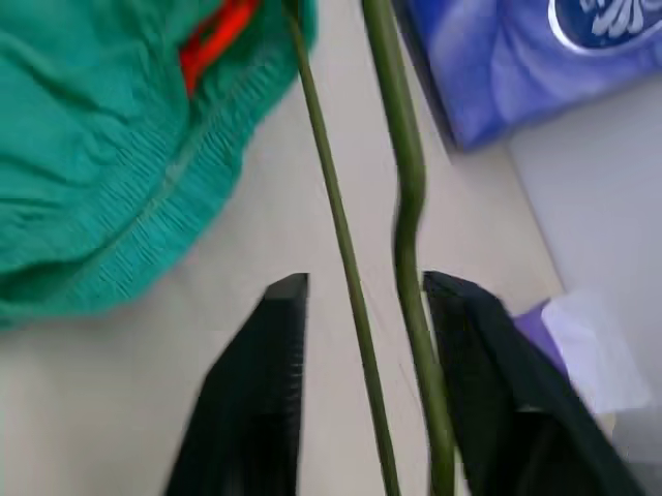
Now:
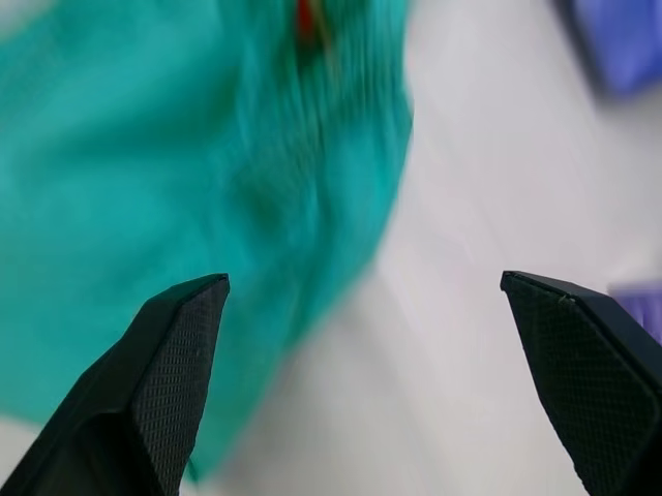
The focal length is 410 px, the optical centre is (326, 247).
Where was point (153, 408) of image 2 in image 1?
on the gripper
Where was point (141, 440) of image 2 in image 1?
on the gripper
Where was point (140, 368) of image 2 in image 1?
on the gripper
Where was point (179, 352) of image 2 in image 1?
on the gripper
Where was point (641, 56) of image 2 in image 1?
[483, 112]
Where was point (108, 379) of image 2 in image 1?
on the gripper
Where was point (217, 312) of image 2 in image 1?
on the gripper
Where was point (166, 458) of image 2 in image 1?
on the gripper
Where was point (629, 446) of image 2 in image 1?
on the gripper
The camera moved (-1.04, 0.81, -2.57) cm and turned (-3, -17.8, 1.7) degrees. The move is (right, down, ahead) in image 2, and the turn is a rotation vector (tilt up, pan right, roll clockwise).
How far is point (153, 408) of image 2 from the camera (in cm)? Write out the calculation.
Match in image 1: it moves with the camera, so can't triangulate
Estimated depth ≈ 6.3 cm
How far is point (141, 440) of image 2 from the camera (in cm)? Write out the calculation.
Match in image 1: it moves with the camera, so can't triangulate
Estimated depth ≈ 5.9 cm
